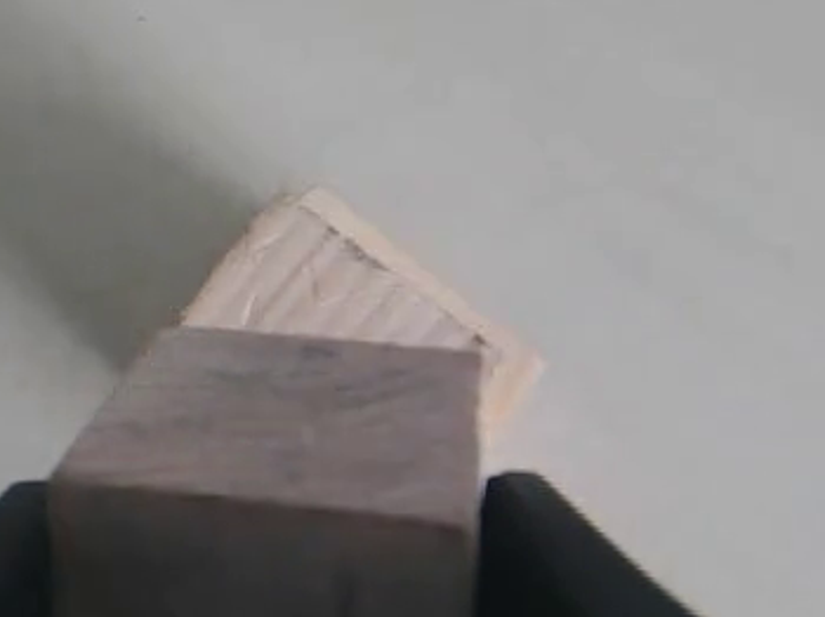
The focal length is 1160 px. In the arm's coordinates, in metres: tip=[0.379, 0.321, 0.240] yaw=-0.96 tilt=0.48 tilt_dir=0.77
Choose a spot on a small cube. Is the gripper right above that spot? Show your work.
Small cube: at (269, 615)
Going straight down, the gripper lands at: (275, 568)
Offset right in the picture ≈ 0.000 m
Offset up in the picture ≈ 0.000 m
Picture right, in the arm's axes = (cos(yaw), sin(yaw)) = (cos(-0.96), sin(-0.96)) = (0.574, -0.819)
Picture up, in the arm's axes = (-sin(yaw), cos(yaw)) = (0.819, 0.574)
Move = offset right × picture right + offset up × picture up = 0.000 × (0.574, -0.819) + 0.000 × (0.819, 0.574) = (0.000, 0.000) m
Target = tip + move = (0.379, 0.321) + (0.000, 0.000) = (0.379, 0.321) m
Length of the move = √(0.000² + 0.000²) = 0.000 m
Lined up (within 0.02 m)? 0.000 < 0.02, so yes
